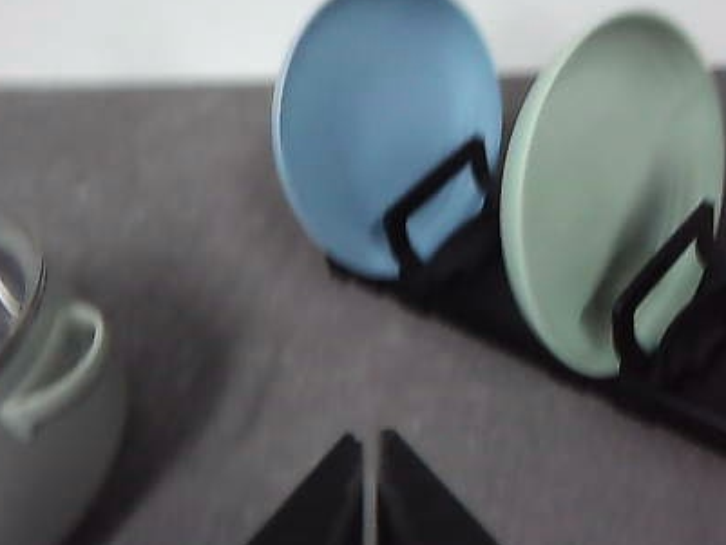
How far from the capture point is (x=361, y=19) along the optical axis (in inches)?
20.63

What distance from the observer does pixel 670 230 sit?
50.3 cm

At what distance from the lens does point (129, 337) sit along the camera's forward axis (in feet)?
1.965

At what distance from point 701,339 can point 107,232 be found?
18.80 inches

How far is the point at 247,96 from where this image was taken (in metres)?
0.840

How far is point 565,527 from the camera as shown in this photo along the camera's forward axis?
0.426 m

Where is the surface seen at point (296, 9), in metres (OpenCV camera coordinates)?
(-0.066, -0.257, 0.800)

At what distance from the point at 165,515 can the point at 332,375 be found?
132mm

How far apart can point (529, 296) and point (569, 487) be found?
11.6cm

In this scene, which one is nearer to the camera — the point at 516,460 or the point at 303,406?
the point at 516,460

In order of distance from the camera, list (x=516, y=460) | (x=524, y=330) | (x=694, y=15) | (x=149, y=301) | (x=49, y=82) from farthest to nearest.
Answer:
1. (x=49, y=82)
2. (x=694, y=15)
3. (x=149, y=301)
4. (x=524, y=330)
5. (x=516, y=460)

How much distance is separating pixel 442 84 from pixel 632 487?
30.0 cm

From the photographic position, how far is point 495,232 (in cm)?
58.0

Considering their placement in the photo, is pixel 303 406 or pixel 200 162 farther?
pixel 200 162

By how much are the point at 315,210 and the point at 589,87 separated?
18.1cm

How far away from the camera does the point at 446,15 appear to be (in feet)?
1.820

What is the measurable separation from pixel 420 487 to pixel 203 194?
637 millimetres

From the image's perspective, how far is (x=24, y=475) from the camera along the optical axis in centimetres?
41.3

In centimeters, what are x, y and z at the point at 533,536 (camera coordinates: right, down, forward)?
(8.8, 13.7, 42.6)

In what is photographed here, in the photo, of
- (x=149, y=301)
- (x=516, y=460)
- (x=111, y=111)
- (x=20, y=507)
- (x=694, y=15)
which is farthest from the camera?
(x=111, y=111)

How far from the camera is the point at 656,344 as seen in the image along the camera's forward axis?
18.81 inches

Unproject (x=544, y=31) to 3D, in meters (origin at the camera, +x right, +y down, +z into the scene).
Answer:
(0.164, -0.218, 0.739)

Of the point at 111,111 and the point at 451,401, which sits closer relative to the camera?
the point at 451,401
